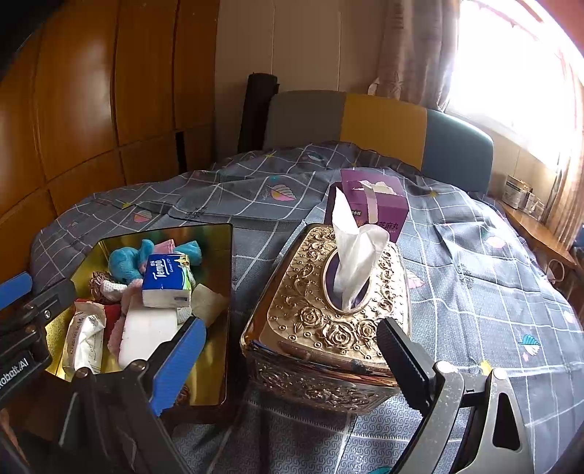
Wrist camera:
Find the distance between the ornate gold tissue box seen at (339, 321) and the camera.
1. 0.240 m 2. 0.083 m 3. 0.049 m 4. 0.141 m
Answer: 4. 0.141 m
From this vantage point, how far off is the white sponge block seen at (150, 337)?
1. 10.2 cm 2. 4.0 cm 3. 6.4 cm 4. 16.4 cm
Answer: 4. 16.4 cm
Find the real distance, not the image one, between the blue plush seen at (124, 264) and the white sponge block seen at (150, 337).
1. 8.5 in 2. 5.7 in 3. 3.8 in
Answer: 2. 5.7 in
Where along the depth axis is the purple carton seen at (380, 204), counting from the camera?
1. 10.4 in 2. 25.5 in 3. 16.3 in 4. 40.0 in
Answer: 1. 10.4 in
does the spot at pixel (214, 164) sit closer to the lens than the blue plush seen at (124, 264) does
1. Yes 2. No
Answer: 2. No
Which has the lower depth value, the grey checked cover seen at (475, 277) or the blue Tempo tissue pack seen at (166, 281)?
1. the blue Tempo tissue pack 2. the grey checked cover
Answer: 1. the blue Tempo tissue pack
